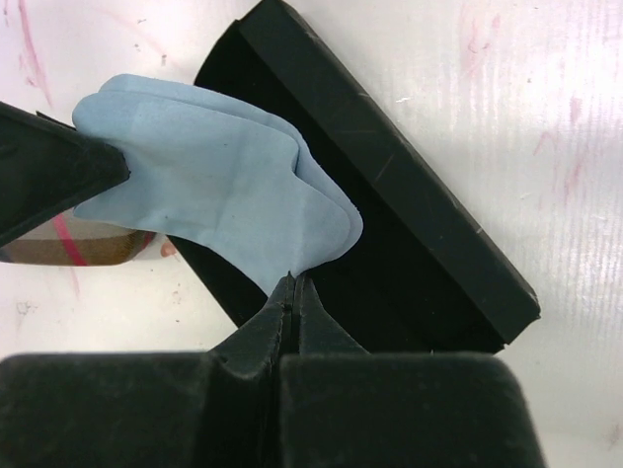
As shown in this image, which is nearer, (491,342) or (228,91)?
(491,342)

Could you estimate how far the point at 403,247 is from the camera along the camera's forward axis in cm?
15.9

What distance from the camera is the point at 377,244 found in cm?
16.4

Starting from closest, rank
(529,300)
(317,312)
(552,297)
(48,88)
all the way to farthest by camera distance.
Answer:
(317,312)
(529,300)
(552,297)
(48,88)

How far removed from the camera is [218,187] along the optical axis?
0.492 ft

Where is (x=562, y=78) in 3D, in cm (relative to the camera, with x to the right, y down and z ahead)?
(9.3, -5.8, 14.2)

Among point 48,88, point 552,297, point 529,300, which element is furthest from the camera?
point 48,88

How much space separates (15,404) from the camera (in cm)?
3.2

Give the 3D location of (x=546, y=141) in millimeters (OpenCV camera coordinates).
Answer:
(91, -36, 148)

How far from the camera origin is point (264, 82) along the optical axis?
16.1 cm

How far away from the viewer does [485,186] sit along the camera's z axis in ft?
0.524

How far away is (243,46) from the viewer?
0.519 feet

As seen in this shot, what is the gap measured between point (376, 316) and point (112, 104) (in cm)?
13.7

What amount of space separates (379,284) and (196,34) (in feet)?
0.510

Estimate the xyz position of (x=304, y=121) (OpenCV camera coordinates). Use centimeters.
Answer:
(-0.3, -4.6, 16.0)

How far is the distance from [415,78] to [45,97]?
0.234 metres

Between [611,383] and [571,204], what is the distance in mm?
76

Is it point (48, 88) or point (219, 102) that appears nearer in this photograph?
point (219, 102)

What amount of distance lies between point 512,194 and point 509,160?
0.045 ft

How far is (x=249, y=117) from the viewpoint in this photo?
0.143 m

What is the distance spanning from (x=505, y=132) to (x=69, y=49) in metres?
0.248

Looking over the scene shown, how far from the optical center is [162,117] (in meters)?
0.137
